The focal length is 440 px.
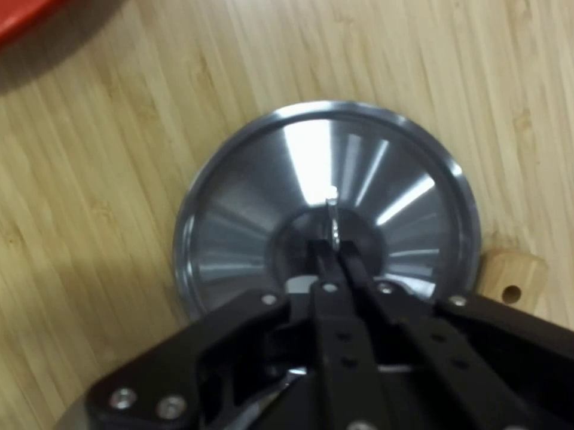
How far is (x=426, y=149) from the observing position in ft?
0.56

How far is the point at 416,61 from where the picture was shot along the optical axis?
0.17 m

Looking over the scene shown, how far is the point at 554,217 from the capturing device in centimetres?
18.4

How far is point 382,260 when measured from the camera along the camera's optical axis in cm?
17.8

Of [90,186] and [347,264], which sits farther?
[90,186]

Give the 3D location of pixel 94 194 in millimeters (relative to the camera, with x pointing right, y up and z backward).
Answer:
(-78, 8, -173)

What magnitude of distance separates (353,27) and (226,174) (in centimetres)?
7.2

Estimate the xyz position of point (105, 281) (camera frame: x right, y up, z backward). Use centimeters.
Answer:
(-7.7, -2.8, -18.1)

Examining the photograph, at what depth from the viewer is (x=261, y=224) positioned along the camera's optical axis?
174mm

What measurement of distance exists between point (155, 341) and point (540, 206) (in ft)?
0.56

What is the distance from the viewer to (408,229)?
0.18 m

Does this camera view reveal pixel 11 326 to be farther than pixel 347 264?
Yes

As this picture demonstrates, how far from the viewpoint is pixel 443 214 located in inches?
6.92

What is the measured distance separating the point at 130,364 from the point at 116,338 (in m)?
0.11

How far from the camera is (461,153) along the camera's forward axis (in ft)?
0.58

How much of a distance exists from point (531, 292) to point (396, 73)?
4.01 inches

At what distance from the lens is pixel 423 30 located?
0.545 feet

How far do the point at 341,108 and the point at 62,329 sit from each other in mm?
150

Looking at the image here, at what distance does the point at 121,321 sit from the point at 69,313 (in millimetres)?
23

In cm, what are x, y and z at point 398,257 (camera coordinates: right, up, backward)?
(4.4, -1.7, -17.8)
